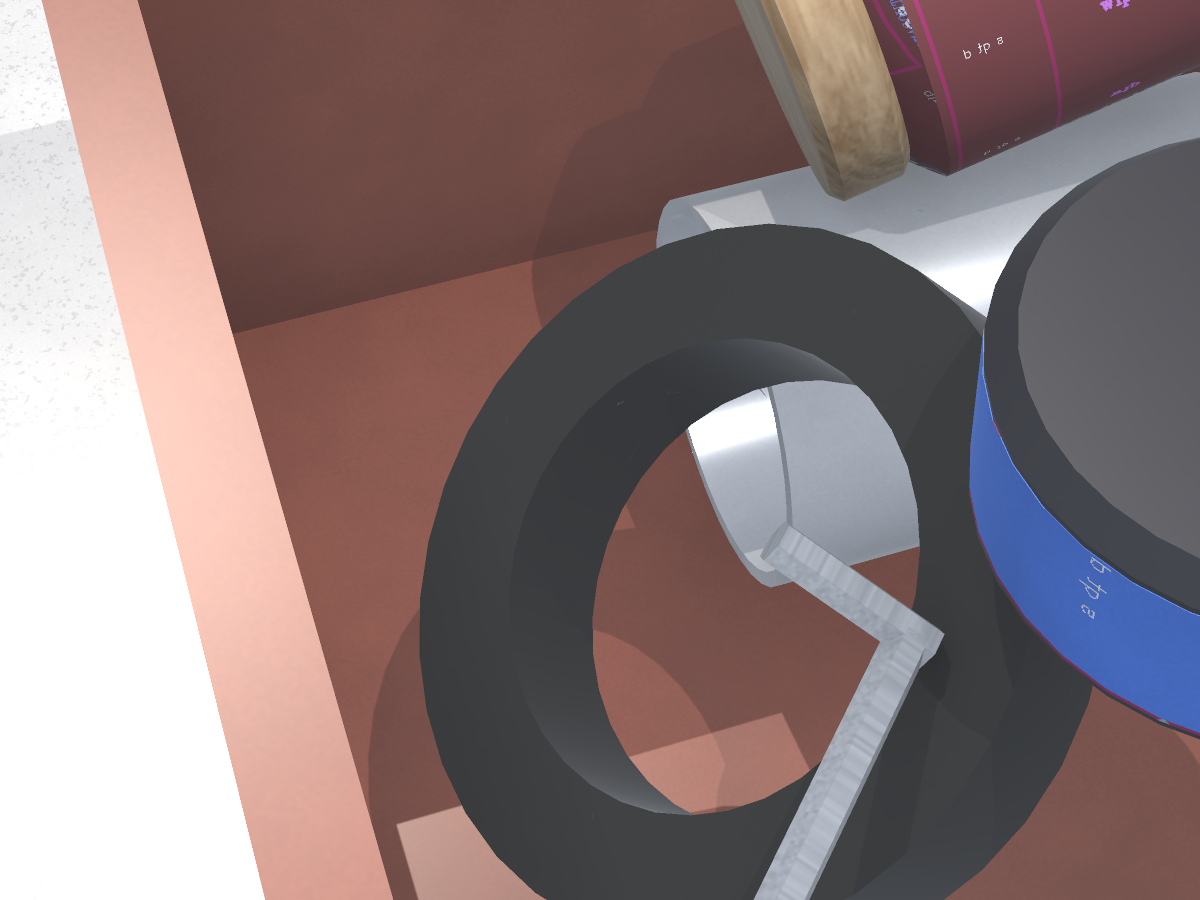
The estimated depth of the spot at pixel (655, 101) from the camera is 19 inches.
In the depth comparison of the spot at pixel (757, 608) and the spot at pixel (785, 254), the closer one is the spot at pixel (785, 254).
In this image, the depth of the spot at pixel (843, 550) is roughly 16 inches.
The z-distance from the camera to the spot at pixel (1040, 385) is 11 inches.
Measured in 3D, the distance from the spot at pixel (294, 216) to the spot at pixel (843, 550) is 6 inches.
